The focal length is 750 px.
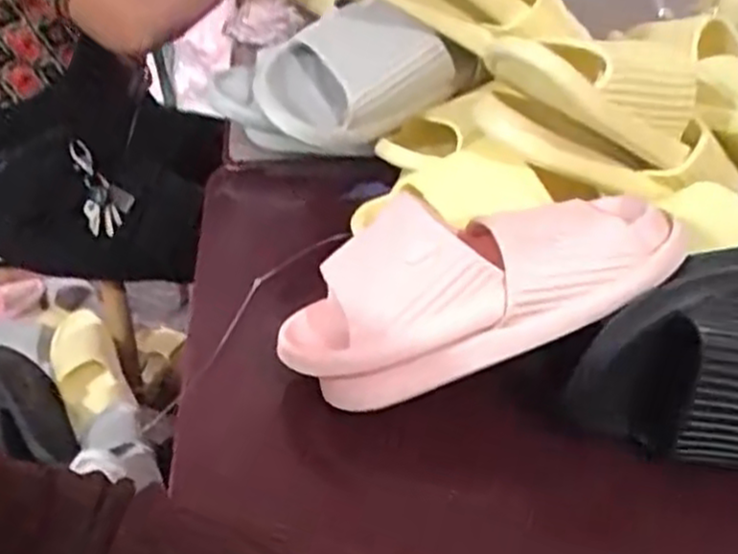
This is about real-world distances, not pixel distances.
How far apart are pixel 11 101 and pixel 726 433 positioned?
38.35 inches

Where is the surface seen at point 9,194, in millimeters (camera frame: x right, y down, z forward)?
(-528, -122, 1105)

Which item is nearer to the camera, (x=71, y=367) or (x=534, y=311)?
(x=534, y=311)

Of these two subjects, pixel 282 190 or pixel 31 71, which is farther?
pixel 31 71

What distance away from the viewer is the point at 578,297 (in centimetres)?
42.0

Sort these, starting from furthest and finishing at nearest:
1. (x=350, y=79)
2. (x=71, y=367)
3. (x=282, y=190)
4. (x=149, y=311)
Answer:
(x=149, y=311)
(x=71, y=367)
(x=282, y=190)
(x=350, y=79)

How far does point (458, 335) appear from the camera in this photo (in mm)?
417

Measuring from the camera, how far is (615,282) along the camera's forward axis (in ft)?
1.37

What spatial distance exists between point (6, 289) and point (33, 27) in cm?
76.3

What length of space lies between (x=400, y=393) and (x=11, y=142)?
2.847 ft

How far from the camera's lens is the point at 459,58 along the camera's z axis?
624 millimetres

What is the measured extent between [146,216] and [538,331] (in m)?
0.80

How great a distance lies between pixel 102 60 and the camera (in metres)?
1.02

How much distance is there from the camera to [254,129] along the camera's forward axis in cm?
71.8

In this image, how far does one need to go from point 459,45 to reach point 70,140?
2.229 ft

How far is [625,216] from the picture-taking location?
44.8 cm

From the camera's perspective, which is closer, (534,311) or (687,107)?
(534,311)

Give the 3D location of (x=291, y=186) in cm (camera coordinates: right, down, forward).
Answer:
(-7.5, -8.8, 72.7)

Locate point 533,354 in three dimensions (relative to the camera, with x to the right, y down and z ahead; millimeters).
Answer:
(91, 43, 418)

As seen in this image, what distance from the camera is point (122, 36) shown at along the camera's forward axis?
36.18 inches

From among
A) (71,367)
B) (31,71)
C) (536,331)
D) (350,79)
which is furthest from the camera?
(71,367)

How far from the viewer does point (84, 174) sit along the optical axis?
1.08 m

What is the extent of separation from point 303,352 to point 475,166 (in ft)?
0.68
